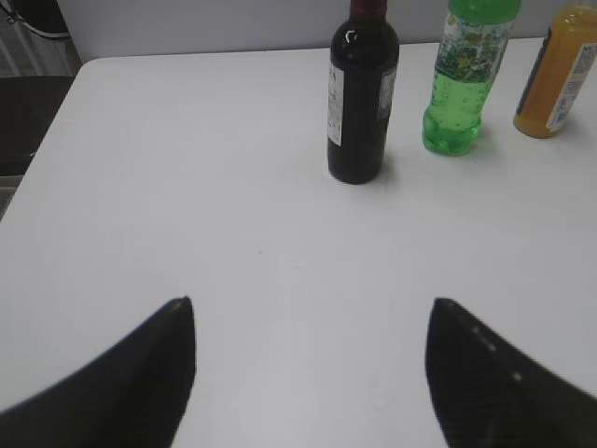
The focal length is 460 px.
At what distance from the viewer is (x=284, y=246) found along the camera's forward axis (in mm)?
413

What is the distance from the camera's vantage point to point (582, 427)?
6.5cm

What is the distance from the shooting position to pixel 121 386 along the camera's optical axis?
7.9cm

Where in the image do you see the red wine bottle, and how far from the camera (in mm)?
(362, 93), 390 mm

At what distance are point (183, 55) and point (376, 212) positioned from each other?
381 mm

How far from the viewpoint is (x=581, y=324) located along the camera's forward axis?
36.1 cm

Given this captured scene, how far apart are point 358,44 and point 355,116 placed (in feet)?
0.205

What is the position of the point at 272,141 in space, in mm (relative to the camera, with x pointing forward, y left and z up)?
(516, 33, 77)

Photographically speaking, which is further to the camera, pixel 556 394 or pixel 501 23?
pixel 501 23

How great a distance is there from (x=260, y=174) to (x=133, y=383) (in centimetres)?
40.2

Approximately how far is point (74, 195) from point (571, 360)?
18.00 inches

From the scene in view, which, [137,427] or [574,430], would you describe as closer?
[574,430]

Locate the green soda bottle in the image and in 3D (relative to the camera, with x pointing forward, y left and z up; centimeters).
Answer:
(462, 79), at (43.7, -15.2, 12.3)

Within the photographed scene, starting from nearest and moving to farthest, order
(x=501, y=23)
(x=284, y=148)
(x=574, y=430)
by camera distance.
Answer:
1. (x=574, y=430)
2. (x=501, y=23)
3. (x=284, y=148)

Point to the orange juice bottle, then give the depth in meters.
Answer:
(552, 79), 0.463 meters

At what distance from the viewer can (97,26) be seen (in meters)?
0.612

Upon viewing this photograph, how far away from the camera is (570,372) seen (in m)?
0.334

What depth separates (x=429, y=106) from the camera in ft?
1.600

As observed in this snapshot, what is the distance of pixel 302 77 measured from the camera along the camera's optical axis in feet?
1.988

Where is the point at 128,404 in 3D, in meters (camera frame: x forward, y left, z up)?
(0.081, 0.030, -0.034)
